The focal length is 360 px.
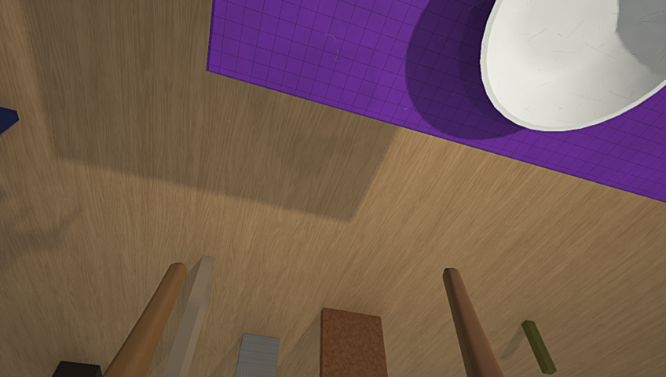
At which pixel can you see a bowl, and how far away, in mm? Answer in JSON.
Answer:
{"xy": [572, 60], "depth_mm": 204}

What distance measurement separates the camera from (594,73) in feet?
0.67

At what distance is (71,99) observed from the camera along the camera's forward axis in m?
1.19

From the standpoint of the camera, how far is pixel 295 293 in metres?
1.93

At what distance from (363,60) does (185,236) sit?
160.4cm

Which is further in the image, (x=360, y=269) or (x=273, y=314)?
(x=273, y=314)

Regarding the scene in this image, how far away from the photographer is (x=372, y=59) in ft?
0.68

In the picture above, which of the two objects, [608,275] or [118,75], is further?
[608,275]

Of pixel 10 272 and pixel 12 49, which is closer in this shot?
pixel 12 49

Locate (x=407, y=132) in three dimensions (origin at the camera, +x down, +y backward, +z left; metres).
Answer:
(-0.201, -1.285, -0.266)

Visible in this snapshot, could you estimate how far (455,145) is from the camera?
1323 millimetres

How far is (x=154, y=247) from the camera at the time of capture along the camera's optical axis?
167.9 centimetres

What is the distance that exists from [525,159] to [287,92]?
0.564ft

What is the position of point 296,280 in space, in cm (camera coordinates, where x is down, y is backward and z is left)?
(47.7, -185.4, 18.9)

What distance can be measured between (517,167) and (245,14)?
142.2cm

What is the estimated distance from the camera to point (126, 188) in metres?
1.45

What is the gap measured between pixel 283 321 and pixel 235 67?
6.888ft

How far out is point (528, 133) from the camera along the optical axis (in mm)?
240
